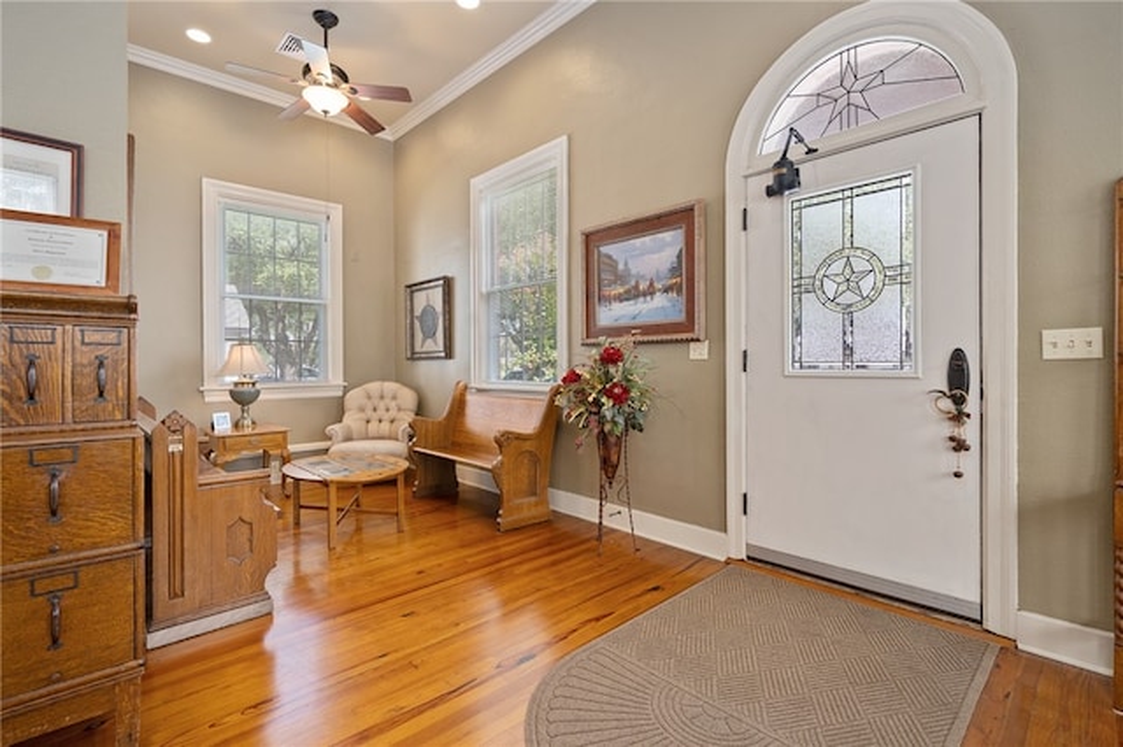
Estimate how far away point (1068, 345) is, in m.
1.983
